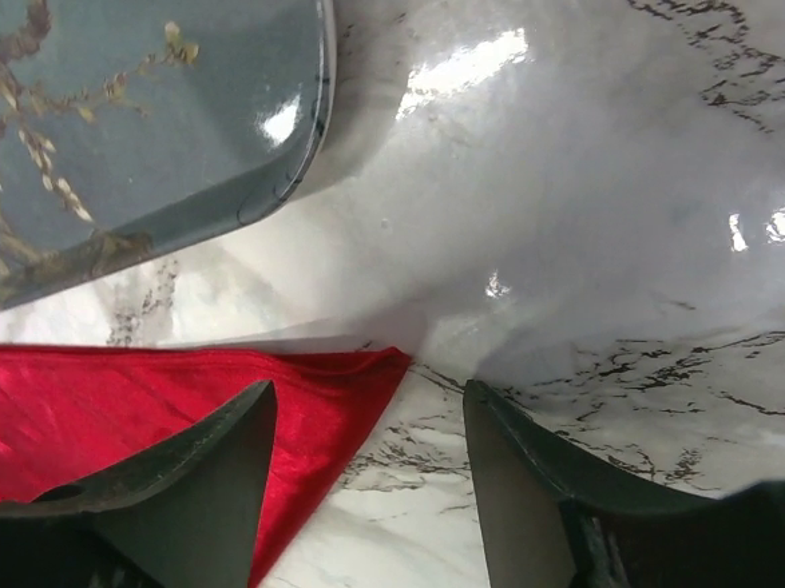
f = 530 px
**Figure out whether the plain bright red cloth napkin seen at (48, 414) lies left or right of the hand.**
Relative to my fingers, the plain bright red cloth napkin seen at (48, 414) is on my left.

